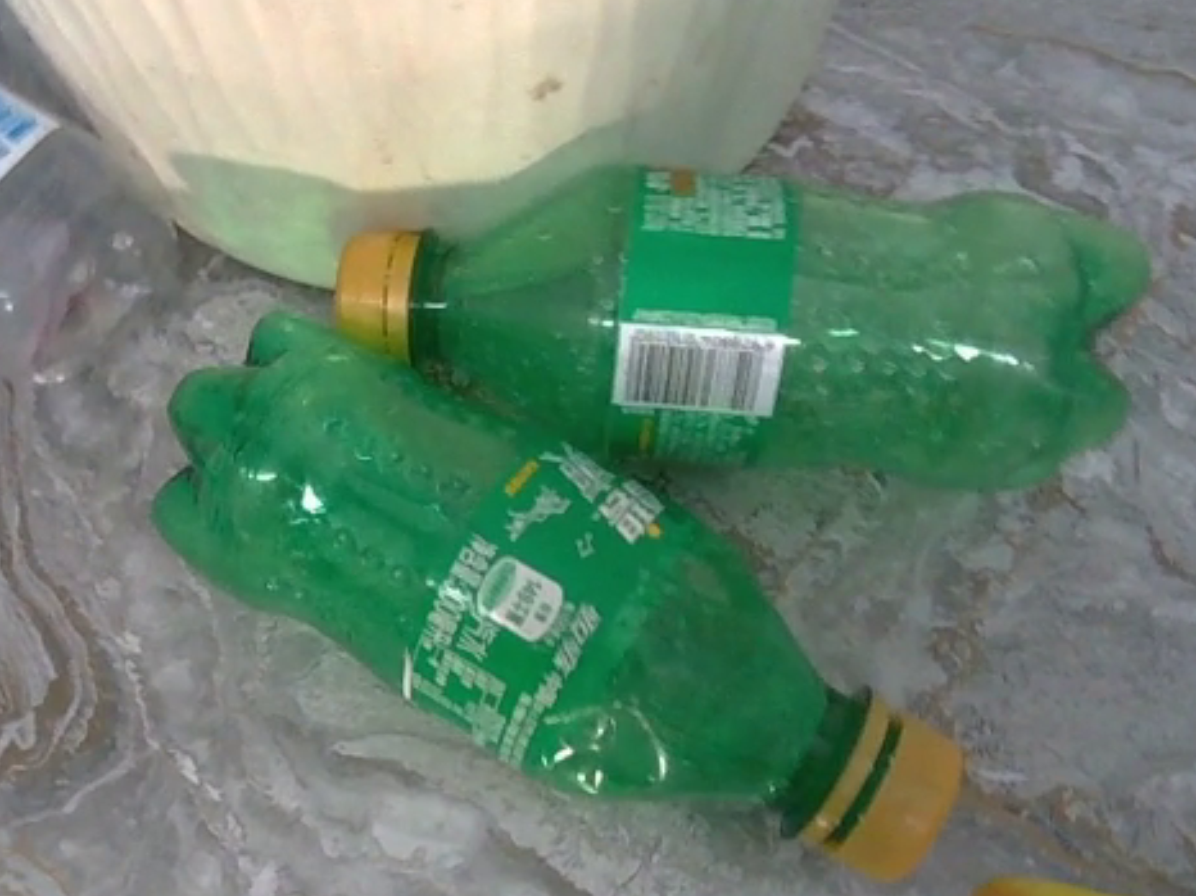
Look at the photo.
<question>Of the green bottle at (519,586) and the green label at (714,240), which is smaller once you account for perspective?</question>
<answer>The green label</answer>
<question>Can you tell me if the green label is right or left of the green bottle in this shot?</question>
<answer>Right</answer>
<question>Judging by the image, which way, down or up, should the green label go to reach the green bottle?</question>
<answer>Down</answer>
